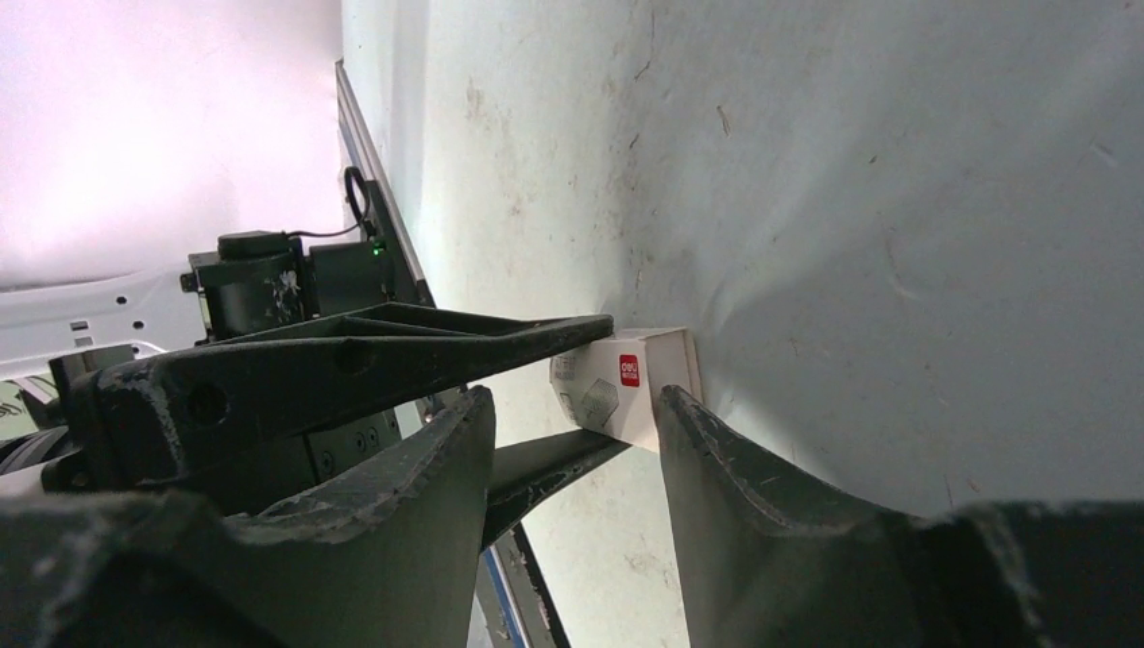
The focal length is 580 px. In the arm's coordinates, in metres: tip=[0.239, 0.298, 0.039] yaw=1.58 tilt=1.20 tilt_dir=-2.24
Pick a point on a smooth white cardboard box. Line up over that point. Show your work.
Smooth white cardboard box: pixel (609, 377)
Going straight down, the gripper lands at: (574, 394)
Error right in the image ≈ -0.012 m, ignoring height (the point only appears right of the landing spot because of the viewpoint)
Error up in the image ≈ -0.002 m
Image right, in the arm's axes = (cos(yaw), sin(yaw)) = (cos(1.58), sin(1.58)) = (-0.009, 1.000)
Image up, in the arm's axes = (-sin(yaw), cos(yaw)) = (-1.000, -0.009)
Move = error right × image right + error up × image up = -0.012 × (-0.009, 1.000) + (-0.002) × (-1.000, -0.009) = (0.002, -0.012) m
Target = tip + move = (0.239, 0.298) + (0.002, -0.012) = (0.241, 0.286) m
Length of the move = √(0.002² + (-0.012)²) = 0.012 m
Lined up before moving (within 0.02 m)? 0.012 < 0.02, so yes
